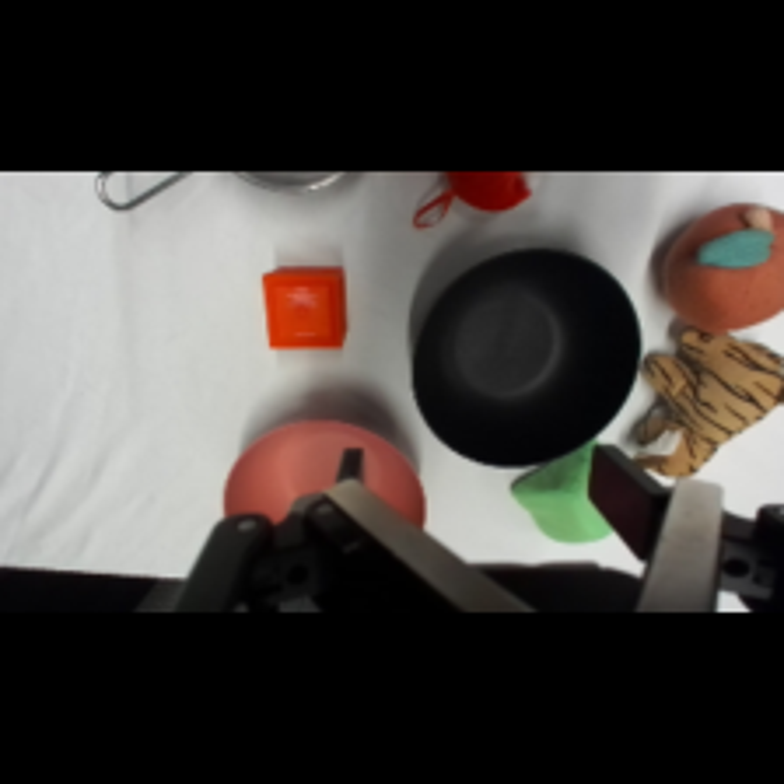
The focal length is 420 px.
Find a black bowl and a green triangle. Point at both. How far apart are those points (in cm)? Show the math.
Black bowl: at (526, 355), depth ~ 38.5 cm
Green triangle: at (561, 495), depth ~ 39.1 cm
Offset in the image plane ~ 13.4 cm
Depth offset = 39.1 - 38.5 = 0.6 cm
Total distance = sqrt(offset in the image plane**2 + depth offset**2) = sqrt(13.4**2 + 0.6**2) = 13.4 cm
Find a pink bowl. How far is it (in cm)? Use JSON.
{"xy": [323, 470], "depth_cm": 42.2}
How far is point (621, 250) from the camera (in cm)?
35.9
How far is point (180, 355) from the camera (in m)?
0.379
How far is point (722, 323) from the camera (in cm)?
32.3
